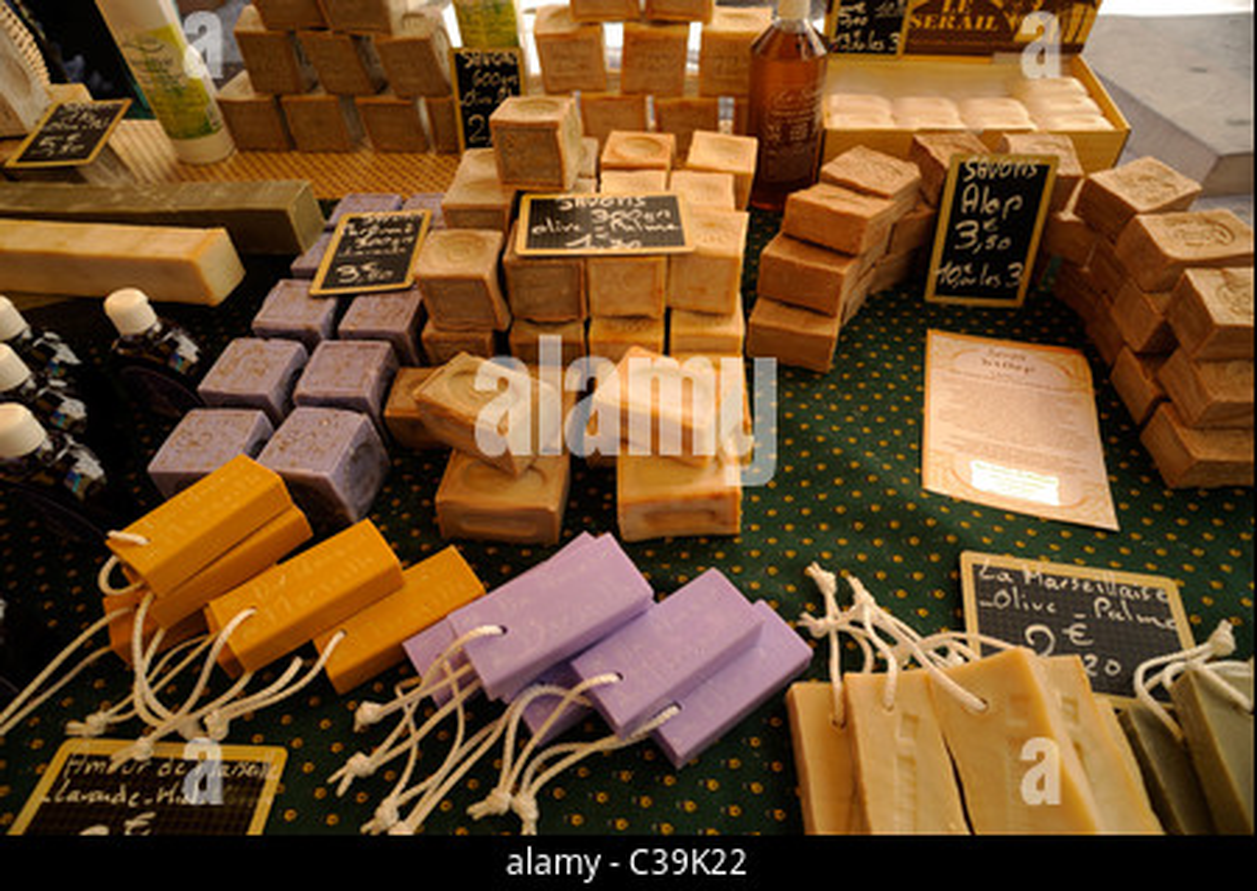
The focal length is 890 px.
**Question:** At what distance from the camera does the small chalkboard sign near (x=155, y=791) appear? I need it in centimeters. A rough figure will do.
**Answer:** about 40 cm

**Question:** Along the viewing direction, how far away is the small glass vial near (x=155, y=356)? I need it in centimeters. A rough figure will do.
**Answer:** about 52 cm

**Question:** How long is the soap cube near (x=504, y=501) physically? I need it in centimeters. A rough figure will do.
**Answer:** about 7 cm

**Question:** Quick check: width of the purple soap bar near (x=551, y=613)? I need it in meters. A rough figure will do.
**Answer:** about 0.04 m

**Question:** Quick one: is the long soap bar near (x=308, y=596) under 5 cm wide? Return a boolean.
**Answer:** true

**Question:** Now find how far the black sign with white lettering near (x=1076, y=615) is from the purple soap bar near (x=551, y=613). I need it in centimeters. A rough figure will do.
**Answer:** about 26 cm

